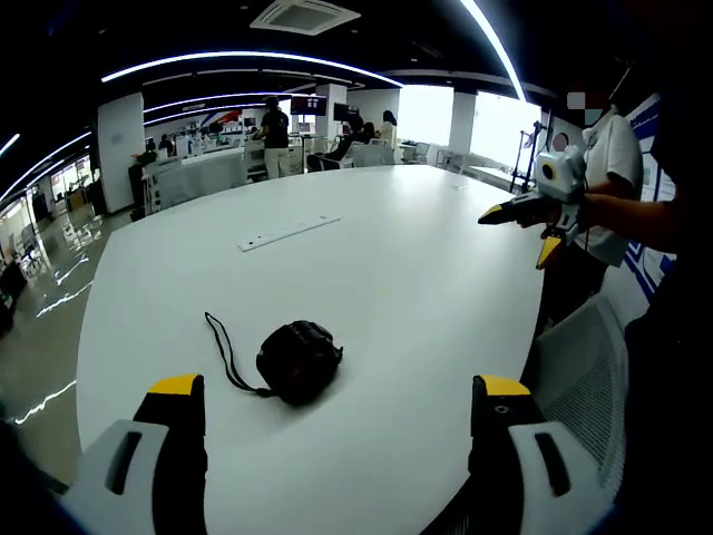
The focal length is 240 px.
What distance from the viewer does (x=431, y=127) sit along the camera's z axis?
505.2cm

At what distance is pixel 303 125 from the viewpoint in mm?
3357

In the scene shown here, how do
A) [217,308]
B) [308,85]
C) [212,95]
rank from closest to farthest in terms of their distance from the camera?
[217,308], [212,95], [308,85]

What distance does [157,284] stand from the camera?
0.379 m

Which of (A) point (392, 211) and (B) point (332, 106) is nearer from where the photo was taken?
(A) point (392, 211)

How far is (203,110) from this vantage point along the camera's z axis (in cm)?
443.5

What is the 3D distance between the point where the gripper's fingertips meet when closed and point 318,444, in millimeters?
154

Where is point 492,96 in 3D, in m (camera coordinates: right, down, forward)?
(3.340, -4.076, 3.561)

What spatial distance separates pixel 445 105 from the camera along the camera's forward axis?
4.504 metres

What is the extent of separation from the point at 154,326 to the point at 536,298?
0.780 m

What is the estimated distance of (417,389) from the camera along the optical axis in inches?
10.22

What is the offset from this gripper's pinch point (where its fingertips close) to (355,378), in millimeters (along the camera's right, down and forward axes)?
(4, 75, 157)

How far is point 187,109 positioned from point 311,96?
419.9 centimetres

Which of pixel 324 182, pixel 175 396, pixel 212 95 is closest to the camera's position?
pixel 175 396

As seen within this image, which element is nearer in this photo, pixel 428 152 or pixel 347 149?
pixel 347 149

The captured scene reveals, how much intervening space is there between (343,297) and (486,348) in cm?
25.4

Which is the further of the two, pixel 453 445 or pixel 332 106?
pixel 332 106

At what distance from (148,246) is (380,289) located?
0.661 meters

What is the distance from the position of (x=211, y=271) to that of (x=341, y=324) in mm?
300

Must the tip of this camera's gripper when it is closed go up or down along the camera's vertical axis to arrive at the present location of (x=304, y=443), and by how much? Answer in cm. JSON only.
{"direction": "down", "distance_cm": 12.4}

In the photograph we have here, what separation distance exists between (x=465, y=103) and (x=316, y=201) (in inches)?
229.75

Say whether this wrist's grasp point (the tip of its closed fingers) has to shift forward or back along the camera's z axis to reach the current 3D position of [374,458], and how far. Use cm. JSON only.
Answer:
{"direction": "forward", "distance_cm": 7.2}

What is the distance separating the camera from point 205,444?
171mm

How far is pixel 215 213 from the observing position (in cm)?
69.6

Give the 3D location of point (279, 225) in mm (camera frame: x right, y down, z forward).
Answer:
(-195, -125, 621)

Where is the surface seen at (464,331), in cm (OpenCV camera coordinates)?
(18.6, 9.8, 34.2)

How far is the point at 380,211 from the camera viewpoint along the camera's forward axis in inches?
29.98
